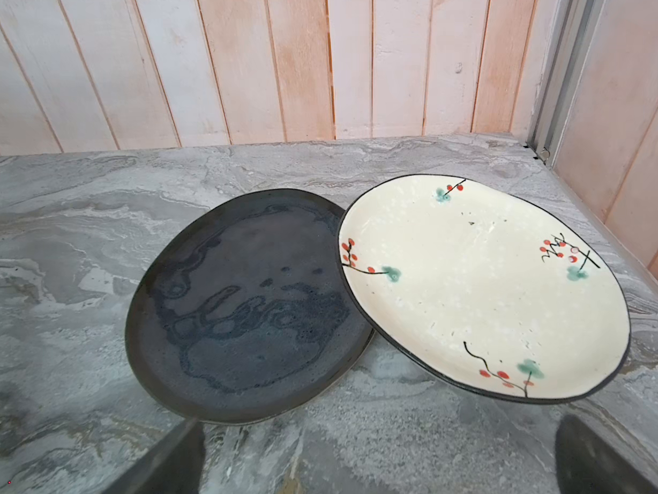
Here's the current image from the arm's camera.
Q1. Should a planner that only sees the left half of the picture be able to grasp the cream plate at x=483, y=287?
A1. No.

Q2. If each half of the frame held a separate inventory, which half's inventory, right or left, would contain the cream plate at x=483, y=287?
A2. Right.

